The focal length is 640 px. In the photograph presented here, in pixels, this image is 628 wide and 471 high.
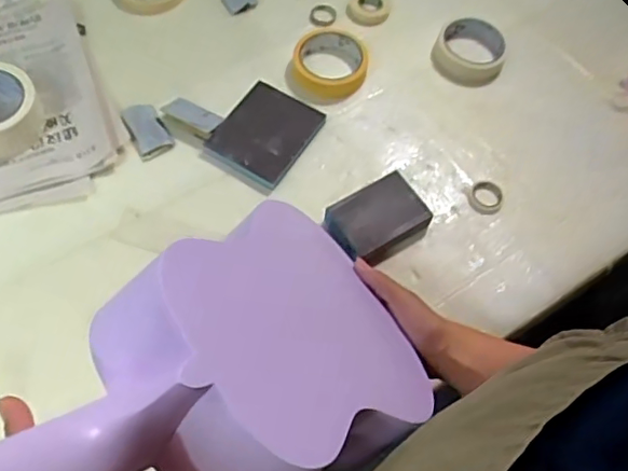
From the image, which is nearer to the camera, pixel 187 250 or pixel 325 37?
pixel 187 250

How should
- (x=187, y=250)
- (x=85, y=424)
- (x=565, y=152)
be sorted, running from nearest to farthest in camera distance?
(x=85, y=424) → (x=187, y=250) → (x=565, y=152)

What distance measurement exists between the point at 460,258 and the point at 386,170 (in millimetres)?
129

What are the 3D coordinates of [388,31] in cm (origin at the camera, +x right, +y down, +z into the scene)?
(9.3, -25.3, 78.7)

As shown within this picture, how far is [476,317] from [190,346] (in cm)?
40.4

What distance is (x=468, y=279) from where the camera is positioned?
2.189ft

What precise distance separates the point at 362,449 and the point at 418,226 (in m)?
0.292

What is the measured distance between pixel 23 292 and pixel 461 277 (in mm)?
445

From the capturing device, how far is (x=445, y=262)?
0.675m

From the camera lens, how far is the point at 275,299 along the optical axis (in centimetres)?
48.6

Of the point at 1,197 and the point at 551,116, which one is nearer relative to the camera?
the point at 1,197

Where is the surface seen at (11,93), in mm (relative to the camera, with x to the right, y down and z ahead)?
(-343, -161, 719)

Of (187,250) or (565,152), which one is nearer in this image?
(187,250)

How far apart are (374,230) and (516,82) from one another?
11.02 inches

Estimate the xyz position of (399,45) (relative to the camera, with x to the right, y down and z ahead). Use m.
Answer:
(0.105, -0.232, 0.776)

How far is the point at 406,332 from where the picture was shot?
537 mm

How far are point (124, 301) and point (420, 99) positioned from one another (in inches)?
19.70

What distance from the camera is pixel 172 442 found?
328 mm

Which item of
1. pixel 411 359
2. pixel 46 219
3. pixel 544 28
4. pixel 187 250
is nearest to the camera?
pixel 187 250

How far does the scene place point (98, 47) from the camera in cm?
79.2

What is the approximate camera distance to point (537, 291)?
663 mm

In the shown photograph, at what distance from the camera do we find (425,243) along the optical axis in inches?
26.80

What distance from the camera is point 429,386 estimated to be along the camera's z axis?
52.9 cm
